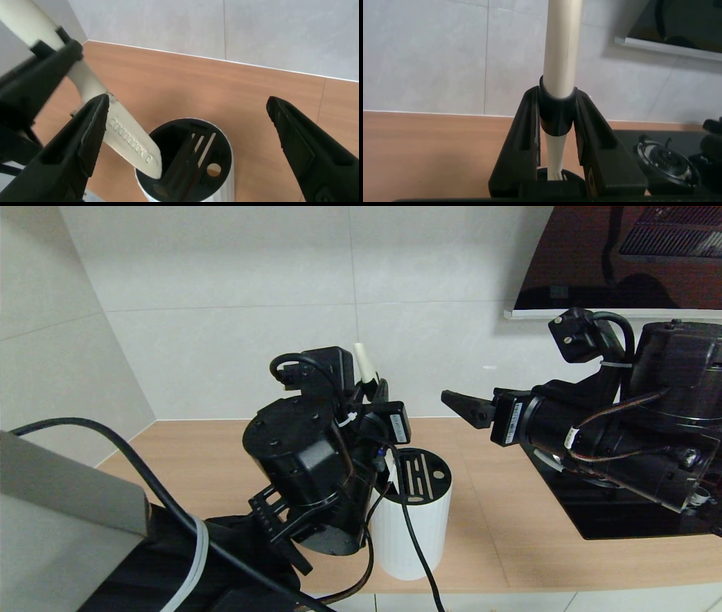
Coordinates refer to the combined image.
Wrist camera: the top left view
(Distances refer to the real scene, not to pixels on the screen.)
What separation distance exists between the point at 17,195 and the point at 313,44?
0.66 m

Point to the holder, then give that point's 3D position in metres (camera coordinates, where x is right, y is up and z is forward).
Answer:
(217,201), at (0.056, -0.148, 0.308)

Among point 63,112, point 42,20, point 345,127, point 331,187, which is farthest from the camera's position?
point 63,112

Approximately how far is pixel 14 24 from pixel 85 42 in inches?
39.47

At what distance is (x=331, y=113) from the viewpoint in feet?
1.72

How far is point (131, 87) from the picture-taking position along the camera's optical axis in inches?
30.85

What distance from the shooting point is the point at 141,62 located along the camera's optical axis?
0.88 metres

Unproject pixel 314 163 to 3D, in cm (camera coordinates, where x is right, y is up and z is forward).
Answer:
(5.5, -2.6, 8.6)

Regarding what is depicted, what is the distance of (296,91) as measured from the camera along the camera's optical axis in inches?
23.73

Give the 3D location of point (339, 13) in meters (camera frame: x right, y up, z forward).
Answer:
(0.362, 0.198, 0.487)

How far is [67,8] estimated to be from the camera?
0.99 meters

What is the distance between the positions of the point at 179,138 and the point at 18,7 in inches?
10.87

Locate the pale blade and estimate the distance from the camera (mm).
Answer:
(129,142), 257 mm

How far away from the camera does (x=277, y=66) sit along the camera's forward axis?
65.7cm

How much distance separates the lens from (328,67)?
579 millimetres

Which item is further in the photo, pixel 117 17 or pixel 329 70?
pixel 117 17

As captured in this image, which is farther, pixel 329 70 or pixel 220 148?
pixel 329 70

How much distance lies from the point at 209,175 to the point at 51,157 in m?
0.27

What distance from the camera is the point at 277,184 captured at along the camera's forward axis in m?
0.43
